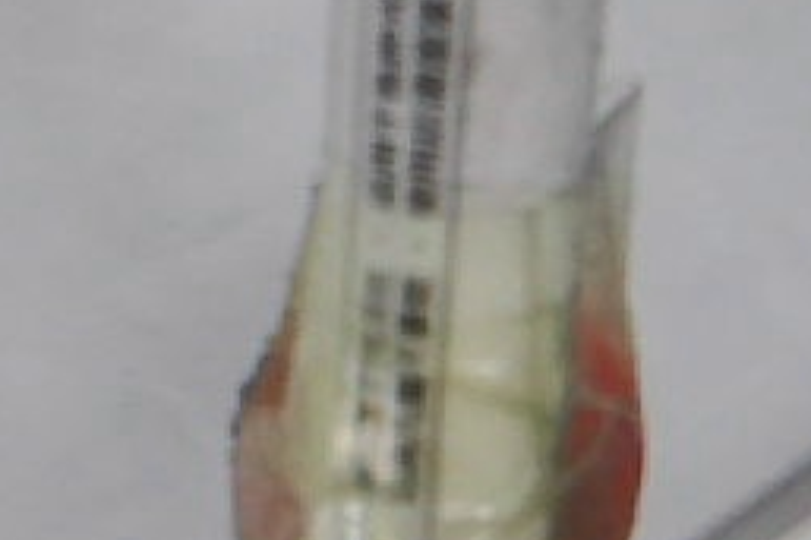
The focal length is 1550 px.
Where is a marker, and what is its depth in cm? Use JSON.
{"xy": [443, 333], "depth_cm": 8.4}
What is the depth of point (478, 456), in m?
0.086
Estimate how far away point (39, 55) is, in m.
0.167
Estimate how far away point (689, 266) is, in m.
0.199
